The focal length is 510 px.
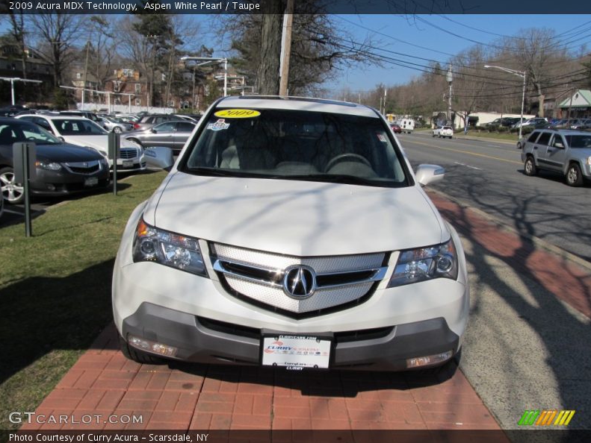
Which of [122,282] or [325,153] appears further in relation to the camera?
[325,153]

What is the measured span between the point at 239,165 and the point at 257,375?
1.59 m

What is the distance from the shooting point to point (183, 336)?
2.72 metres

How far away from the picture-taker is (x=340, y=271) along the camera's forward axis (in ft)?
8.97

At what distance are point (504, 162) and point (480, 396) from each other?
21.5 m

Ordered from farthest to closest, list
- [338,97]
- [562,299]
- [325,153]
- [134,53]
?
[134,53]
[338,97]
[562,299]
[325,153]

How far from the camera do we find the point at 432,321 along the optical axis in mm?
2834

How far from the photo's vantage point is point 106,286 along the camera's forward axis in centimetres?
476

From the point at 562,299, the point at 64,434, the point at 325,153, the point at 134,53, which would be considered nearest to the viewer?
the point at 64,434

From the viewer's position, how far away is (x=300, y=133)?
4.22 metres

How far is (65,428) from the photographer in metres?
2.71

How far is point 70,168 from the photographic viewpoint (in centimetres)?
950

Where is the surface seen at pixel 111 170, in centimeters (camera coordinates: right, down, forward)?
(-508, -141, 1414)

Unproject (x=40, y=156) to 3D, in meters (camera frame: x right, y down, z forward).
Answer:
(-4.62, -1.17, 9.28)

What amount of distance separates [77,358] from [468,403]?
8.45 ft

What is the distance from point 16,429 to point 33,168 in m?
4.43

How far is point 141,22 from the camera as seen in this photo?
67.1 m

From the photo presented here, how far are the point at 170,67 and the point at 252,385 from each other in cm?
7294

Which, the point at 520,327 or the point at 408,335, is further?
the point at 520,327

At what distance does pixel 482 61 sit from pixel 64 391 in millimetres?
85315

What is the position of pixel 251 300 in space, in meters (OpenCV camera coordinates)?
(-0.23, 0.42, 2.71)

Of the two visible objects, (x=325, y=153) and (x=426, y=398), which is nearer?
(x=426, y=398)

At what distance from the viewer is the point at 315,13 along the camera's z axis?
61.9 ft
